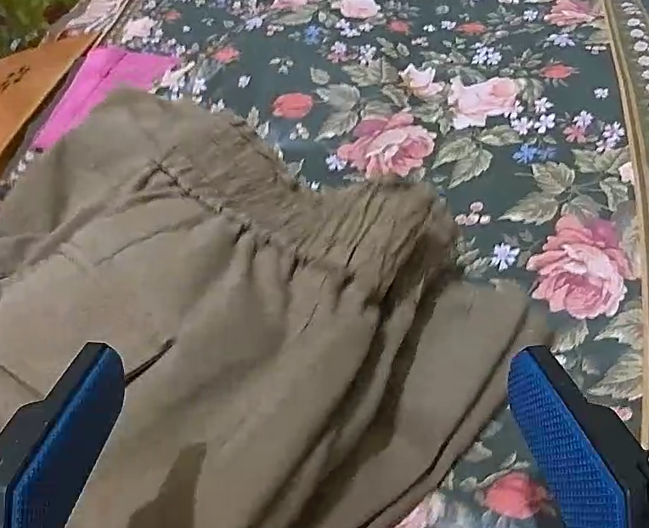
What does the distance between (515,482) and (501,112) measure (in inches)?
9.59

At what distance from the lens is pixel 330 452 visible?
0.155m

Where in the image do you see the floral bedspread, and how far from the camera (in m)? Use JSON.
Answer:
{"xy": [498, 33], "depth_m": 0.401}

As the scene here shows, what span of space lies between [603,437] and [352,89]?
1.063 ft

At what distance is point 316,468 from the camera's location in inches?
5.91

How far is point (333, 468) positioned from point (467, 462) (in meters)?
0.053

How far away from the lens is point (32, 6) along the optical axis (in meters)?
1.326

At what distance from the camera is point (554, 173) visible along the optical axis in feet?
0.878

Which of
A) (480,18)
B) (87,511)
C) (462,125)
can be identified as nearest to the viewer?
(87,511)

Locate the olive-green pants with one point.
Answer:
(245, 332)

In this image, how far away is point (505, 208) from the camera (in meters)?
0.269

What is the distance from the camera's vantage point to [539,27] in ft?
1.253

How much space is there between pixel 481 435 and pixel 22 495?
159 millimetres

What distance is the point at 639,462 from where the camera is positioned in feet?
0.231

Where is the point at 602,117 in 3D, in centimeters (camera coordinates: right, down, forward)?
(17.0, -8.5, 27.8)

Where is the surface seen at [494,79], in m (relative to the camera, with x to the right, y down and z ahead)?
(0.125, -0.132, 0.352)

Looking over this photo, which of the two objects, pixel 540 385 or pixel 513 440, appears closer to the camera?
pixel 540 385

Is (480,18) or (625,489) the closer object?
(625,489)

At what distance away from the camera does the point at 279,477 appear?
0.143 m
